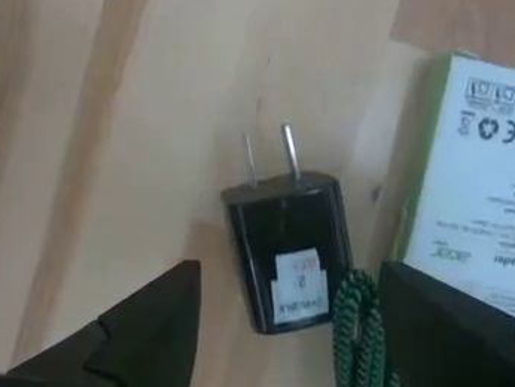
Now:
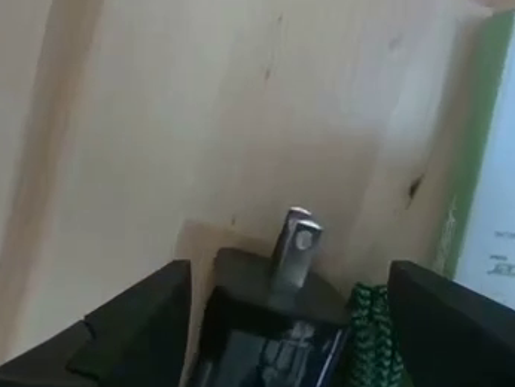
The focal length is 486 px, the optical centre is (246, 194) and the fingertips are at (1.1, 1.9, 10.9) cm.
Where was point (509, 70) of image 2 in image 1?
[448, 97]
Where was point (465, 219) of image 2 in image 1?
[414, 212]
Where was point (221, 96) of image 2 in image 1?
[222, 119]
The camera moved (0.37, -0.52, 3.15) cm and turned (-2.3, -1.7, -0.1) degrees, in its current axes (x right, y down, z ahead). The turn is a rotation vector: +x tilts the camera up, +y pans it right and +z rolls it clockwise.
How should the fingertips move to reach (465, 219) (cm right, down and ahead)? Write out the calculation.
Same point in image 1: (414, 212)
Lens distortion: small
Without the rotation = (414, 212) rotated by (2.3, 1.7, 0.1) degrees = (430, 193)
Parallax in x = 430 - 465 = -35 px
Pixels from centre = 430 - 246 = 184 px
Depth = (focal length * move right - pixels from centre * move ahead) / parallax = (486 * 0.37 - 184 * 3.15) / (-35) = (179.82 - 579.6) / (-35) = -399.78 / (-35) = 11.4 cm
Right of the camera = (x - centre x) * depth / focal length = (465 - 246) * 11.4 / 486 = 5.1 cm
Down from the camera = (y - centre y) * depth / focal length = (219 - 194) * 11.4 / 486 = 0.6 cm
From the fingertips = (right, down, depth) - fingertips = (5.1, 0.6, 11.4) - (1.1, 1.9, 10.9) = (4.0, -1.3, 0.5) cm
Would the fingertips close on that exact spot? maybe
